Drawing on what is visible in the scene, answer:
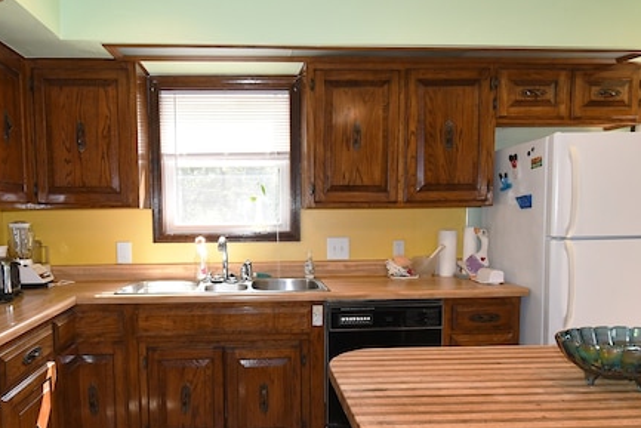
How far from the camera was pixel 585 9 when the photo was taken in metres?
2.71

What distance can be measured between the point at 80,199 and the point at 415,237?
2.00 meters

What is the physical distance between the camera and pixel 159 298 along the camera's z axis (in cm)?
227

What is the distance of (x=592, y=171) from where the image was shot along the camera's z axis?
2406 millimetres

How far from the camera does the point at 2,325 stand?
1612mm

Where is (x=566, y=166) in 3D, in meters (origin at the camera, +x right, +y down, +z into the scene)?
(1.13, -0.21, 2.40)

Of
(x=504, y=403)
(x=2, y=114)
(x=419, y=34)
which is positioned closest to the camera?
(x=504, y=403)

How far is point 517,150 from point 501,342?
101 centimetres

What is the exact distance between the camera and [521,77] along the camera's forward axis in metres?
2.80

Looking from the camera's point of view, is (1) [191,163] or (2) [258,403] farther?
(1) [191,163]

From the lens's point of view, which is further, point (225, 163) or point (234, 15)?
point (225, 163)

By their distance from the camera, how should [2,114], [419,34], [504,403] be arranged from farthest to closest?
[419,34] > [2,114] > [504,403]

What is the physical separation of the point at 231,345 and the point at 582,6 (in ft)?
8.13

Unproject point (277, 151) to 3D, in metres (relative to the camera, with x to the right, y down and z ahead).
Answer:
(-0.27, -0.38, 3.00)

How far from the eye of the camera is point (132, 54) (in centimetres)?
246

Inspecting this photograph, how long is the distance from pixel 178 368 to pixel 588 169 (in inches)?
85.4

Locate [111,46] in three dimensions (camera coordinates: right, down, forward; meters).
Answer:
(-1.03, -0.82, 2.33)

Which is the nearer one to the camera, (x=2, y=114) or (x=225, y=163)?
(x=2, y=114)

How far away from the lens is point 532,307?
253 centimetres

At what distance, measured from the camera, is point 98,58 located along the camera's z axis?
2.48 metres

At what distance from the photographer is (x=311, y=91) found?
2.64 metres

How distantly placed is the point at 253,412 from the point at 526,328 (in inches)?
57.7

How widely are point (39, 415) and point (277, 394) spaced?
1.10 m
